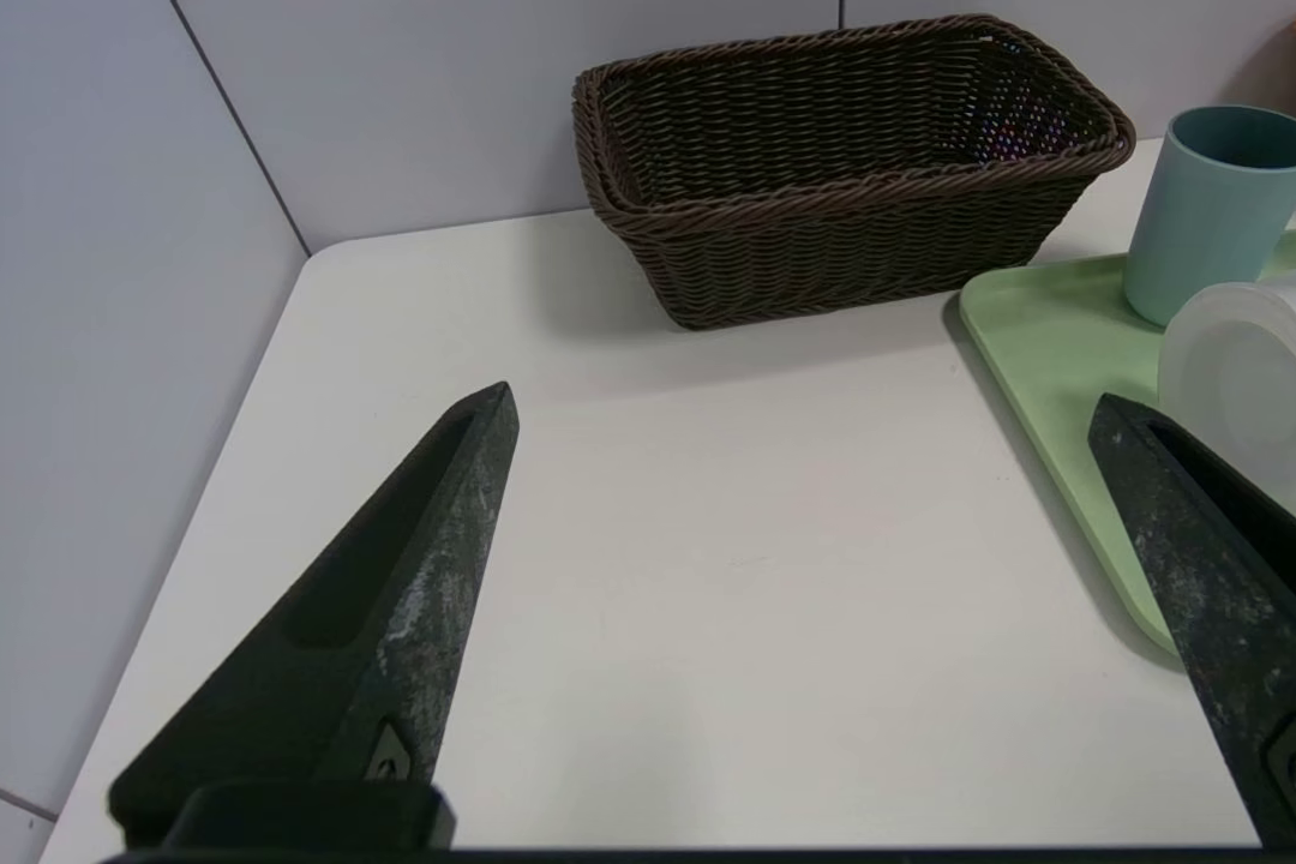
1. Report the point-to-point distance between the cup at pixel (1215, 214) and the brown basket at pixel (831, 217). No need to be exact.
0.19 meters
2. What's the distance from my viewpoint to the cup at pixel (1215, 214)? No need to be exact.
0.38 meters
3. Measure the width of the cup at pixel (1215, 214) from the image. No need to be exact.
0.07 meters
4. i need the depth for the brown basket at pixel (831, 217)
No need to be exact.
0.40 meters
